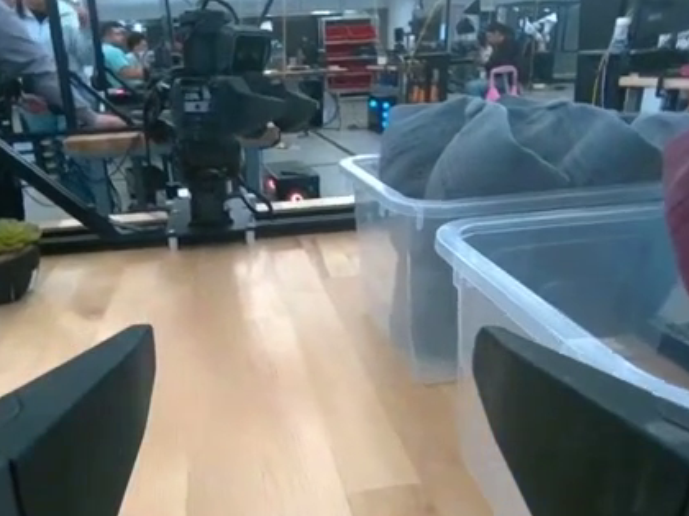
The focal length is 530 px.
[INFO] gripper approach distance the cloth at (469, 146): 27.4 cm.
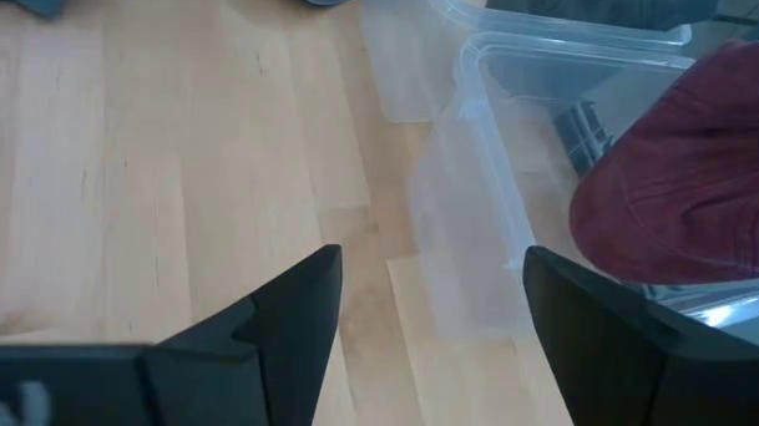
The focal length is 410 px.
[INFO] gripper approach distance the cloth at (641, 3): 23.6 cm.
